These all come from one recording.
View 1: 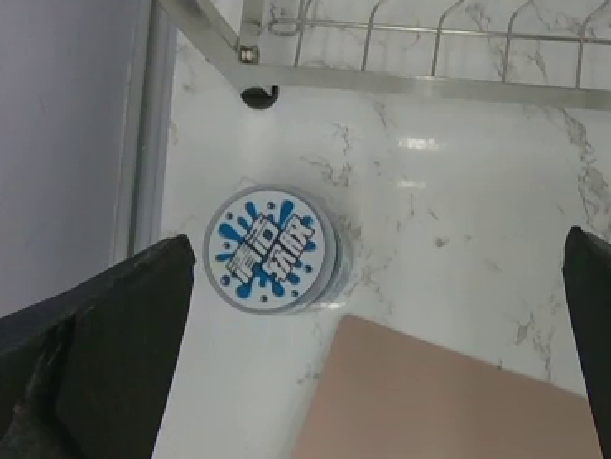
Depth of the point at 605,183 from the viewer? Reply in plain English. 35.7 centimeters, roughly.
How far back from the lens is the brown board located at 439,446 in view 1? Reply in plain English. 35.7 centimeters from the camera.
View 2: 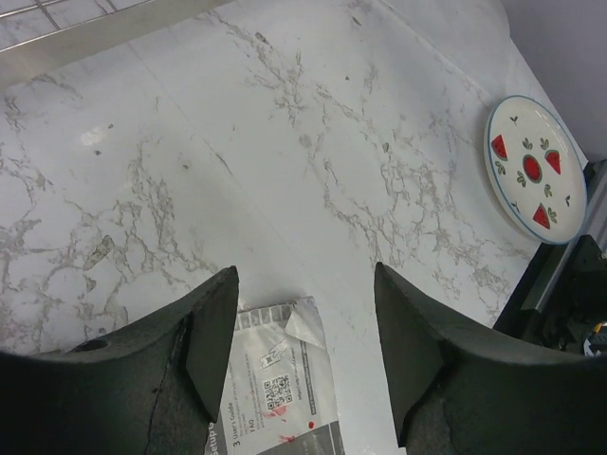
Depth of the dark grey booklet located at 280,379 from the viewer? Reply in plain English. The depth is 27.2 centimeters.
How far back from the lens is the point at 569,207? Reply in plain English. 51.5 centimeters from the camera.
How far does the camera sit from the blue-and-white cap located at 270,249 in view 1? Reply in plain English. Looks like 32.1 centimeters.
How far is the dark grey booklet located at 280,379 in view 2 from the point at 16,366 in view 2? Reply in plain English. I'd say 25.1 centimeters.
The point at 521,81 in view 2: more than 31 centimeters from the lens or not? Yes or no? Yes
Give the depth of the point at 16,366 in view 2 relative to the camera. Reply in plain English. Approximately 4.1 centimeters.
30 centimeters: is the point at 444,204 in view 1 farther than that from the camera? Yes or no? Yes
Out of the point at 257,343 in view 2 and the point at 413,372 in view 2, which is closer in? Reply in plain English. The point at 413,372 in view 2 is the nearer one.
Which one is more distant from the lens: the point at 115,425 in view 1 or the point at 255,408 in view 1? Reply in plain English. The point at 255,408 in view 1 is further.
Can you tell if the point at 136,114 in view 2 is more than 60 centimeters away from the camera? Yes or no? No
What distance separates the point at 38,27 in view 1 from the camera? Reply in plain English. Looks like 38.0 centimeters.
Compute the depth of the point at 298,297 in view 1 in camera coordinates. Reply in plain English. It's roughly 31.6 centimeters from the lens.
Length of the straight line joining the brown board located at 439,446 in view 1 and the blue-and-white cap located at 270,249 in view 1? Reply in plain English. approx 14.4 centimeters
